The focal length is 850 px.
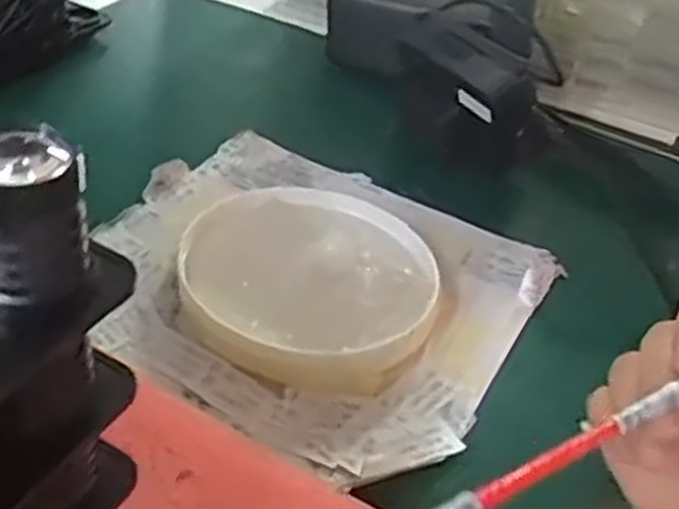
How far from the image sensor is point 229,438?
0.325 meters

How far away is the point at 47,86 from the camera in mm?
602

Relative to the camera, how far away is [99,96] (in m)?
0.610

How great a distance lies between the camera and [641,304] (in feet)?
1.442

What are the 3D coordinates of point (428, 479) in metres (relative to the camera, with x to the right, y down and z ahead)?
(0.034, 0.086, 0.334)

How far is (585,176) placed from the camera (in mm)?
509

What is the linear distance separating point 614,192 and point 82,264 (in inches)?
15.71

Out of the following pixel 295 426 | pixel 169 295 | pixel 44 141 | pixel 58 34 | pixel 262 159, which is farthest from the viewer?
pixel 58 34

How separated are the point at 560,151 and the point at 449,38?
0.095 metres

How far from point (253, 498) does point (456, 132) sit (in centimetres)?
25.8

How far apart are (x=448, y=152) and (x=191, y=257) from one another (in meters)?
0.181

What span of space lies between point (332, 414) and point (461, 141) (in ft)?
0.661

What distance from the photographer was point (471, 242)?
0.458 metres

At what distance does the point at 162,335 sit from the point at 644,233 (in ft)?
0.910

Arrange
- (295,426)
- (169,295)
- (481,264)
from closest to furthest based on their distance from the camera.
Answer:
(295,426)
(169,295)
(481,264)

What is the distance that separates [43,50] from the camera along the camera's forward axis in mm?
570

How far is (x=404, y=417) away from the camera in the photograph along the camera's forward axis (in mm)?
359

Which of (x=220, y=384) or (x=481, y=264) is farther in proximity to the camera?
(x=481, y=264)

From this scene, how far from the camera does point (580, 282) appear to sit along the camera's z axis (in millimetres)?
446

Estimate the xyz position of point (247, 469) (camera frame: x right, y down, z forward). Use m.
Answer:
(-0.034, 0.079, 0.315)

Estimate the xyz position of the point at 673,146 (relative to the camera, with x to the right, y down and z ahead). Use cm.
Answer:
(22.1, -7.2, 58.3)

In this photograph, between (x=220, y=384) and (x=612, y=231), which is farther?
(x=612, y=231)

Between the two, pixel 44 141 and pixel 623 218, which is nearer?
pixel 44 141
